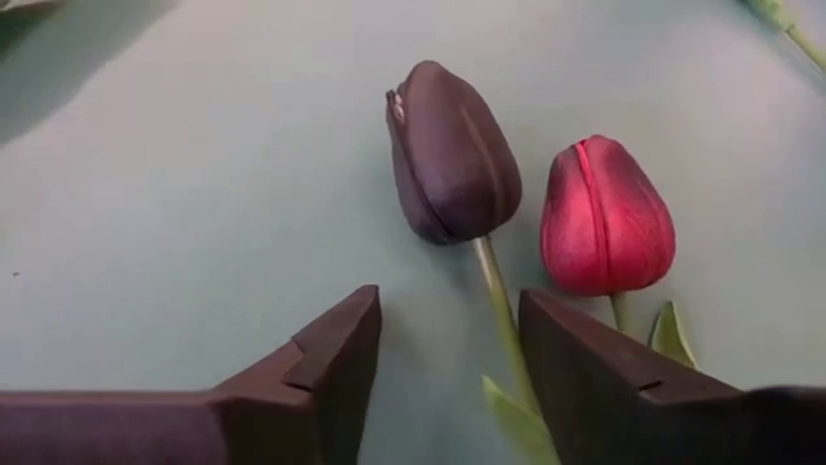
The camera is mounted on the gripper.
Would the gripper's fingertips need to travel more than 2 cm in a straight line to reach the green leaf located at [523, 426]?
a. No
b. Yes
Answer:
b
With respect to the picture, does the green leaf located at [523, 426] head down or up to reach the red tulip located at [609, 244]?
a. down
b. up
Answer:
b
For the thin green stem located at [506, 324] to reach the green leaf located at [523, 426], which vertical direction in the image does it need to move?
a. up
b. down
Answer:
b
Is the gripper to the right or left of the thin green stem located at [506, 324] in the image?
a. left
b. right
Answer:
a
Looking at the image, are the gripper's fingertips to the left or to the right of the red tulip located at [609, 244]?
a. right
b. left
Answer:
b
